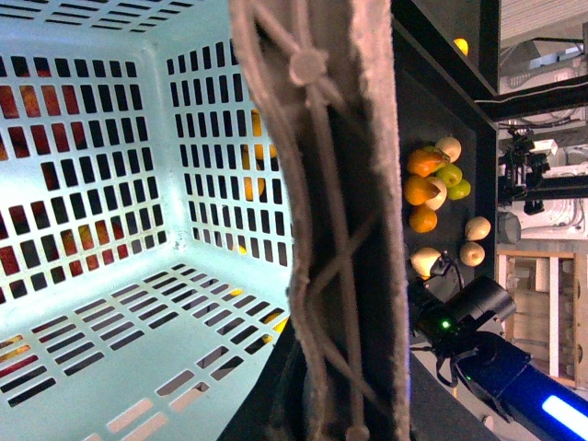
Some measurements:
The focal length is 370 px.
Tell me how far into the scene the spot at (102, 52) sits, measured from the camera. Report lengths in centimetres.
28.8cm
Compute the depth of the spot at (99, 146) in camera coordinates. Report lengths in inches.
11.8in
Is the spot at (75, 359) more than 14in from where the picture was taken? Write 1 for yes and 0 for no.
0
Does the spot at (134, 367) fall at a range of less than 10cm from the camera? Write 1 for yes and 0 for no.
0
